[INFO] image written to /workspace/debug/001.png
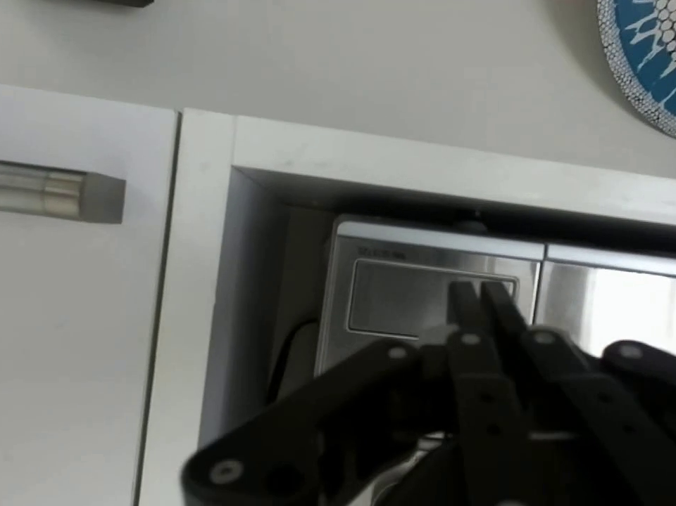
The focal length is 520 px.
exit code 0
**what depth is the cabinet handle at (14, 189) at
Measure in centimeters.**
16.0 centimetres

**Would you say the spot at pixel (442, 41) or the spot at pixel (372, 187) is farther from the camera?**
the spot at pixel (442, 41)

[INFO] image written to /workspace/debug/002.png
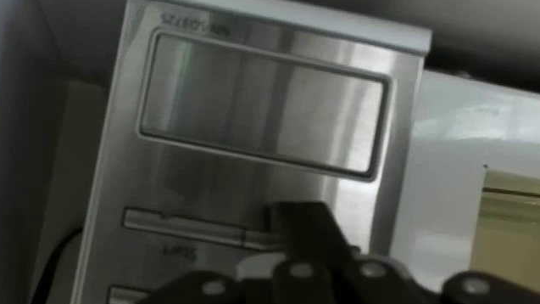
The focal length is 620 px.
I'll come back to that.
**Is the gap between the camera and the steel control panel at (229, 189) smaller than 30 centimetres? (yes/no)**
yes

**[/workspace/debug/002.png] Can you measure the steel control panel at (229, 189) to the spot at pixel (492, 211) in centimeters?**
17.2 centimetres

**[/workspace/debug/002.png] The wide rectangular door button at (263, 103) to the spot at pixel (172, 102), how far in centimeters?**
2.5 centimetres

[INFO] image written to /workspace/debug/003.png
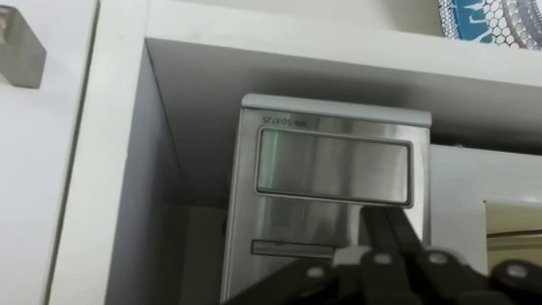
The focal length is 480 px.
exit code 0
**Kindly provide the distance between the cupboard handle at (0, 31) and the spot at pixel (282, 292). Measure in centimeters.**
12.8 centimetres

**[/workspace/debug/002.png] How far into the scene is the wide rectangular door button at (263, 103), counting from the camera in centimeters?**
17.3 centimetres

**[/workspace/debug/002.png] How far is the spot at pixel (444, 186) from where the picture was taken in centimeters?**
22.1 centimetres

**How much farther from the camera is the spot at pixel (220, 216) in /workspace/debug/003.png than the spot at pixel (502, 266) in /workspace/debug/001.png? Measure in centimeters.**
34.4 centimetres

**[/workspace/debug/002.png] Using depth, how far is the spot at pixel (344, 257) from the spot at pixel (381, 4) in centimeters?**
10.1 centimetres

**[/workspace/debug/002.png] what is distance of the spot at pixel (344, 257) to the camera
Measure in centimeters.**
13.7 centimetres

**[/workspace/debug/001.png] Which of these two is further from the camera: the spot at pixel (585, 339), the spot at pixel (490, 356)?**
the spot at pixel (585, 339)

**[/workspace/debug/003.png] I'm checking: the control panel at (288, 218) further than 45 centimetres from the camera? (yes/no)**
no

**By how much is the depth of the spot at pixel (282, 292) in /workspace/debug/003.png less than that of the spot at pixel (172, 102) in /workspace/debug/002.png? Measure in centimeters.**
5.8 centimetres

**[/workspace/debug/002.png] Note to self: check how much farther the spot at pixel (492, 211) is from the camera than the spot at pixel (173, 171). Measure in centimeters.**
13.3 centimetres

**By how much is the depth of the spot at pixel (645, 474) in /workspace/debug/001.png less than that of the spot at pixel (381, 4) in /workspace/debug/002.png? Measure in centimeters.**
13.5 centimetres

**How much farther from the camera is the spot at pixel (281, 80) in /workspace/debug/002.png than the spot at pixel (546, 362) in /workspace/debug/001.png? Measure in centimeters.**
6.1 centimetres

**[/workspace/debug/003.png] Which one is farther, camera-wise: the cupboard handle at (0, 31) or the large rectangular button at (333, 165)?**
the large rectangular button

